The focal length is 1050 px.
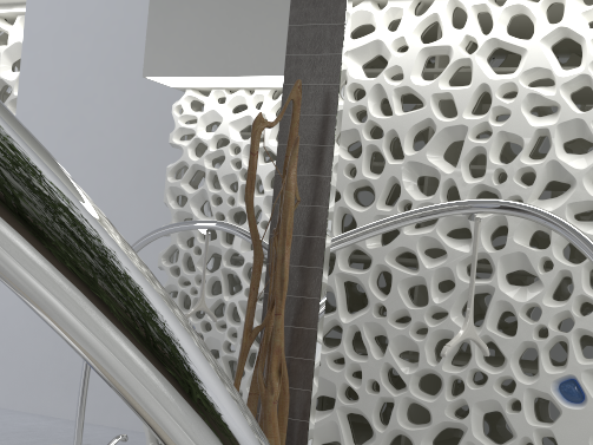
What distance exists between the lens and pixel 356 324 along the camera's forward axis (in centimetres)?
512

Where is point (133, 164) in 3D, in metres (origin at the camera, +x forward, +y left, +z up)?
(3.03, 0.46, 0.16)

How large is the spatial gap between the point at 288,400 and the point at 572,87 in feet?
8.63

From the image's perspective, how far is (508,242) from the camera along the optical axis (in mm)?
4779

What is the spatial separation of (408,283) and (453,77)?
104 cm

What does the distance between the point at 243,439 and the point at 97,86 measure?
2.55 m

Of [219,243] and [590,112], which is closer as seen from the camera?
[219,243]

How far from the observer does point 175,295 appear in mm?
2917

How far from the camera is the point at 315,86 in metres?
2.76

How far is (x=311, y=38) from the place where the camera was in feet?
9.13

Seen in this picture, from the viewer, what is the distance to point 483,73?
4923mm

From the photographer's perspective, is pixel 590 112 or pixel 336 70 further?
pixel 590 112

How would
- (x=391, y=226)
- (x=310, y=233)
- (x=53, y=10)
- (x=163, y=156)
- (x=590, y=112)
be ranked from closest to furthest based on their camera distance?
(x=310, y=233) < (x=163, y=156) < (x=53, y=10) < (x=391, y=226) < (x=590, y=112)

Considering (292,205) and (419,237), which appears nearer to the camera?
(292,205)

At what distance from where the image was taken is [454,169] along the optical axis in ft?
16.4

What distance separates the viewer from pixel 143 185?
301 cm

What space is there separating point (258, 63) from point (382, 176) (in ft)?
7.68

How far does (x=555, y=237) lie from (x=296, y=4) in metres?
2.29

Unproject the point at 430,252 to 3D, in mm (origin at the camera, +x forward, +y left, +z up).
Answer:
(5383, -697, -152)

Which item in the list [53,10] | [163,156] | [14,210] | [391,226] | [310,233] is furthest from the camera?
[391,226]

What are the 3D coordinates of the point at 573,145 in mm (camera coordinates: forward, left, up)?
(5826, -1561, 433)

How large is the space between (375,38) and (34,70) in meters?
2.35

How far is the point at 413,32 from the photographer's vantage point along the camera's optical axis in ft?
16.8
